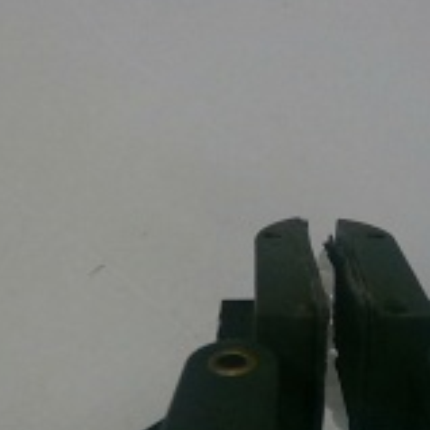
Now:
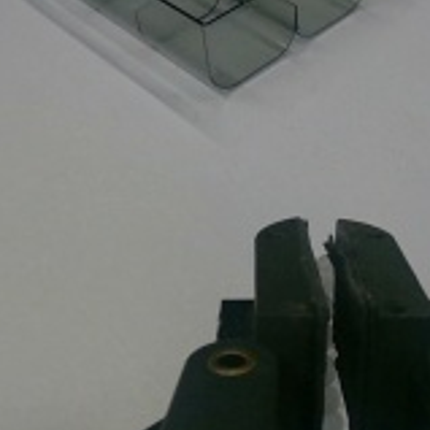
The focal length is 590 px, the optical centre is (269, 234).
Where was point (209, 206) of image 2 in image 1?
[81, 50]
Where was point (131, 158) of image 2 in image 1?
[0, 18]
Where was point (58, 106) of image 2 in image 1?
out of view
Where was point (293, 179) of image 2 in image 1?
[165, 18]
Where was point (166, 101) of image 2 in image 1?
out of view
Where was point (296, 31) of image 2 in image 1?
out of view
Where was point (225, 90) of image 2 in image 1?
out of view
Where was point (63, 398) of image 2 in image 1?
out of view
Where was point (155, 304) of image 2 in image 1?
[26, 139]
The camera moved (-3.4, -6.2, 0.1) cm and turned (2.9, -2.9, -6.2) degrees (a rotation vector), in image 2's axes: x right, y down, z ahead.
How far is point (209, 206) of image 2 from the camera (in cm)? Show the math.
Match in image 1: (81, 50)
Lens distortion: small
Without the rotation = (81, 50) rotated by (-2.9, 2.9, 6.2) degrees = (135, 68)
Disparity in y = 68 − 206 = -138 px
Pixels from centre = 68 − 234 = -166 px
Depth = (focal length × move down − pixels from centre × move ahead) / disparity = (590 × (-6.2) − (-166) × 0.1) / (-138) = (-3658 − (-16.6)) / (-138) = -3641.4 / (-138) = 26.4 cm
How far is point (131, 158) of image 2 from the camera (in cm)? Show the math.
Match in image 1: (0, 18)
Lens distortion: small
Without the rotation = (0, 18) rotated by (-2.9, 2.9, 6.2) degrees = (62, 30)
Disparity in y = 30 − 158 = -128 px
Pixels from centre = 30 − 234 = -204 px
Depth = (focal length × move down − pixels from centre × move ahead) / disparity = (590 × (-6.2) − (-204) × 0.1) / (-128) = (-3658 − (-20.4)) / (-128) = -3637.6 / (-128) = 28.4 cm
